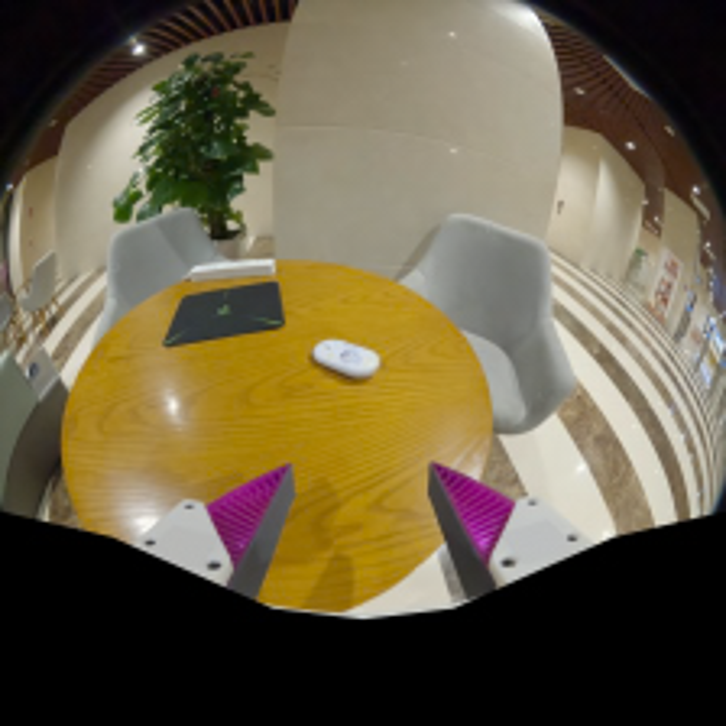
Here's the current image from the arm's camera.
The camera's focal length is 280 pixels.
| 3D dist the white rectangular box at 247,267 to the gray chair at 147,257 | 76 centimetres |
